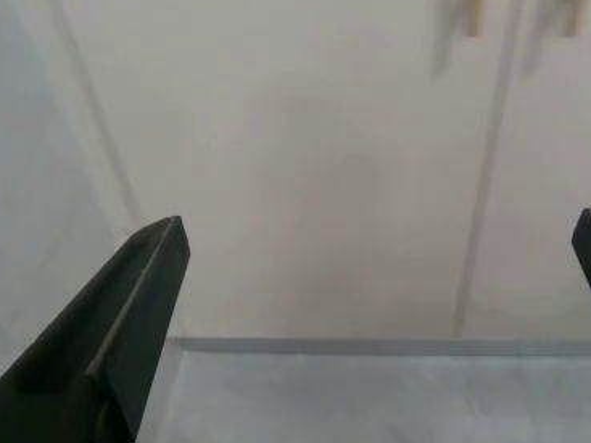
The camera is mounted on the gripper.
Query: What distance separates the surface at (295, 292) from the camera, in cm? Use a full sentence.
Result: The estimated depth of the surface at (295, 292) from the camera is 64.5 cm.
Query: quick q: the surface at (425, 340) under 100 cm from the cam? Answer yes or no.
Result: yes
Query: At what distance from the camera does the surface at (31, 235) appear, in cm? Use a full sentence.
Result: Looking through the camera, the surface at (31, 235) is about 47.7 cm away.
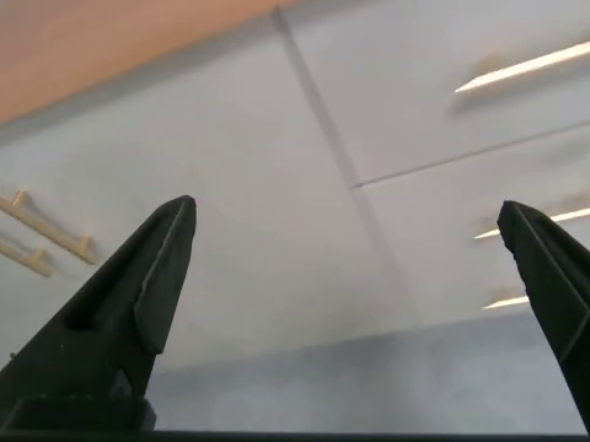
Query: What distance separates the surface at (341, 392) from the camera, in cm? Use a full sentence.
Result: The estimated depth of the surface at (341, 392) from the camera is 86.8 cm.
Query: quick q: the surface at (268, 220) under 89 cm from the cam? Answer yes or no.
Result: yes
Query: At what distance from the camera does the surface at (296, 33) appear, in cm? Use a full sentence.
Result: Looking through the camera, the surface at (296, 33) is about 30.3 cm away.
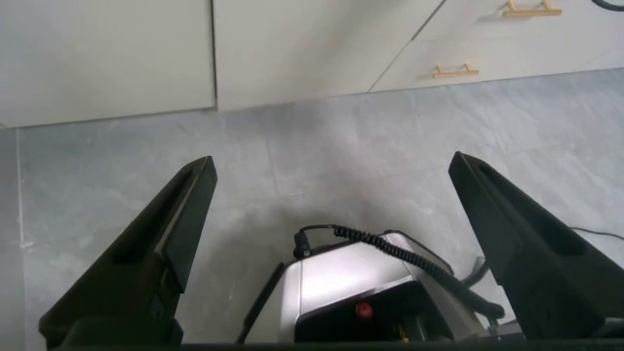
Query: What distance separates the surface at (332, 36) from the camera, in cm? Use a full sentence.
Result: The estimated depth of the surface at (332, 36) from the camera is 57.4 cm.
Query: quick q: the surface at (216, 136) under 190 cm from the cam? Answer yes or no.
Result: yes
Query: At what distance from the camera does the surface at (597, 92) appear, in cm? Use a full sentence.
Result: Looking through the camera, the surface at (597, 92) is about 127.1 cm away.
